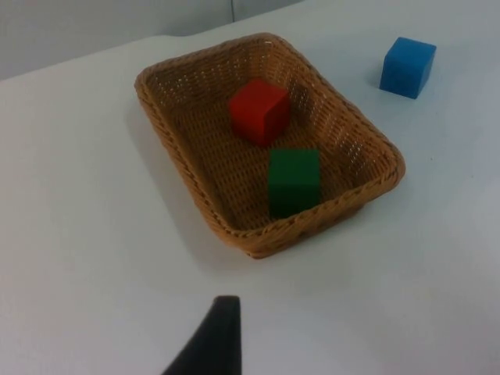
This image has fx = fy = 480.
Prompt: How far from the camera would you say the blue cube @ column 408, row 67 is?
(1) 5.5 centimeters
(2) 12.0 centimeters
(3) 58.1 centimeters
(4) 26.4 centimeters
Response: (3)

Prompt: Before I do anything, I need to know how wide the red cube @ column 258, row 111 is.
(1) 10.5 centimeters
(2) 7.4 centimeters
Response: (2)

Prompt: Order the brown woven basket @ column 312, row 226 and the red cube @ column 258, row 111 by distance to the camera: which is closest?
(1) the brown woven basket
(2) the red cube
Response: (1)

Prompt: The green cube @ column 294, row 180 is how far from the camera?
(1) 79.6 centimeters
(2) 24.7 centimeters
(3) 13.8 centimeters
(4) 44.4 centimeters
Response: (4)

